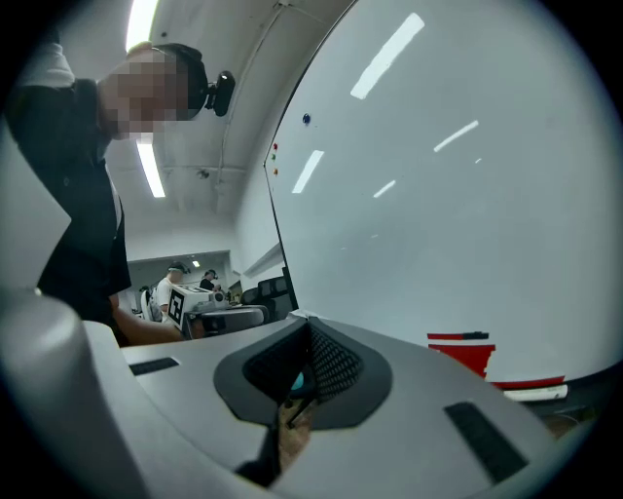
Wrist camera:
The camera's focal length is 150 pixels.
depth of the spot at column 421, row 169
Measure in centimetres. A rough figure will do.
16 centimetres.

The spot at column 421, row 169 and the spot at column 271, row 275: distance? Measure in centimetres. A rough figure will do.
210 centimetres.

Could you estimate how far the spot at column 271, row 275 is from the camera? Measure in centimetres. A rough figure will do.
206 centimetres.

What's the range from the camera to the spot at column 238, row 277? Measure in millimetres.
3800 millimetres.

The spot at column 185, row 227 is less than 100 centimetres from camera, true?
No.

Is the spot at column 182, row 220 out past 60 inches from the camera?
Yes.

